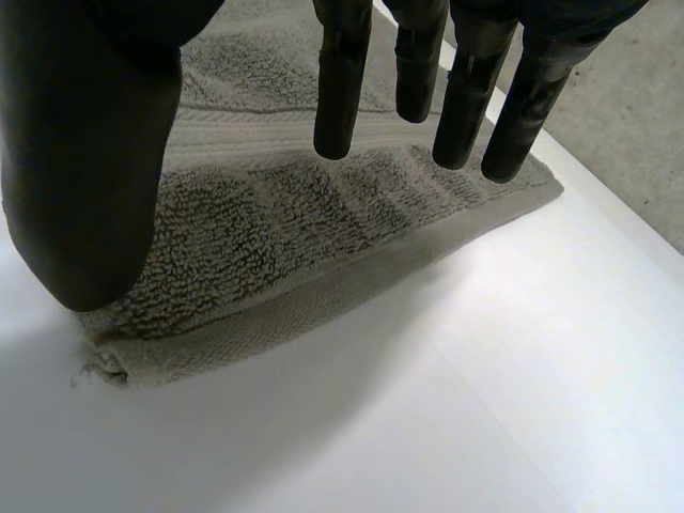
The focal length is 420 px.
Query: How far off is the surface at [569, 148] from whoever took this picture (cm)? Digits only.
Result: 58.9
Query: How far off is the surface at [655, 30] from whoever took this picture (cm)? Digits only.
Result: 50.4
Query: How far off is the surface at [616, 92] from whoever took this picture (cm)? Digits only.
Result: 54.1
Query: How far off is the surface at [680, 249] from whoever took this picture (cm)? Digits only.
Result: 54.1
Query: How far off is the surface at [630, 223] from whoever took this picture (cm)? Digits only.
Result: 51.2
